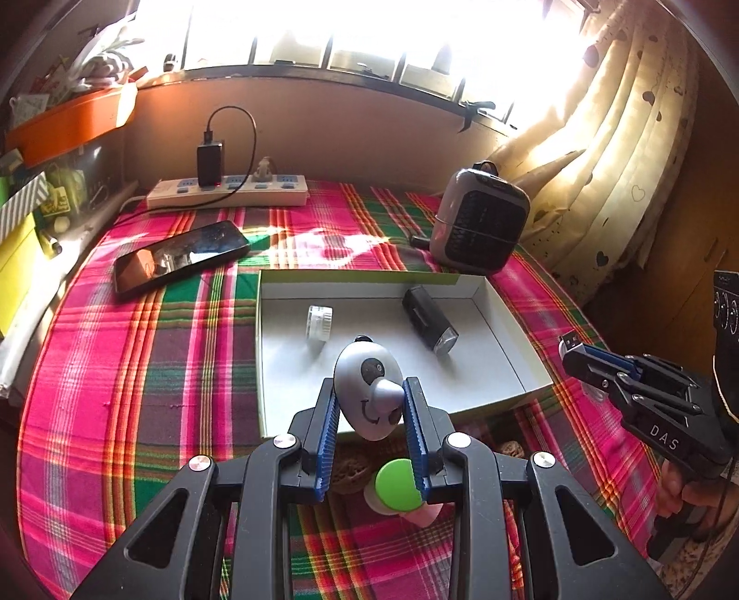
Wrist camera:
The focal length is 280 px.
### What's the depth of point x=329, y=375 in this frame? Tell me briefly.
Close to 0.212 m.

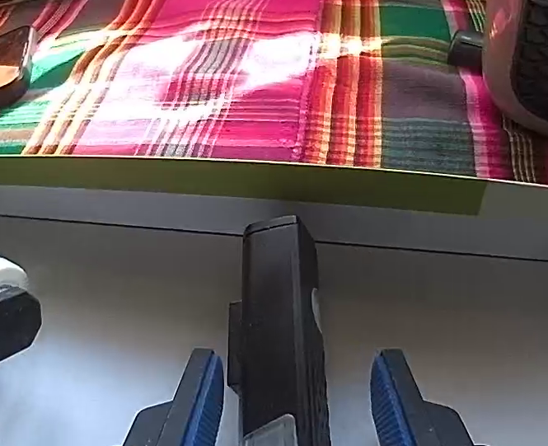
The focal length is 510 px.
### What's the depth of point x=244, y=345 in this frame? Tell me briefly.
Close to 0.121 m.

